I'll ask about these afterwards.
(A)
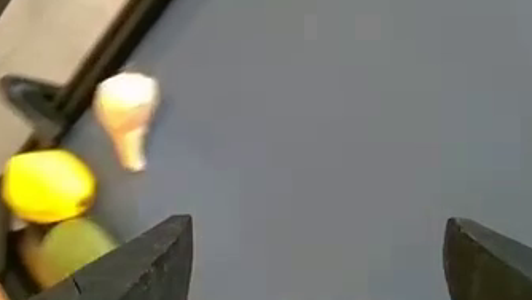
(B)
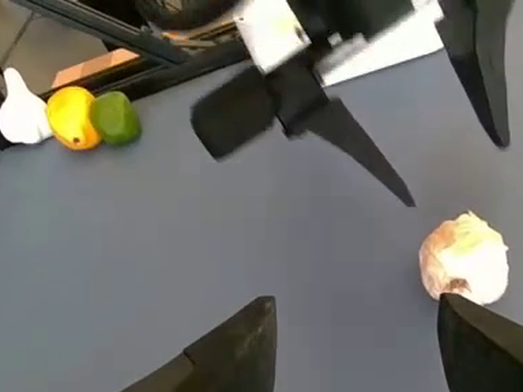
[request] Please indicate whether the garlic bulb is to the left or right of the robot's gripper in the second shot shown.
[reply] right
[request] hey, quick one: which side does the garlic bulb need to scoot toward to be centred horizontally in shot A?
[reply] right
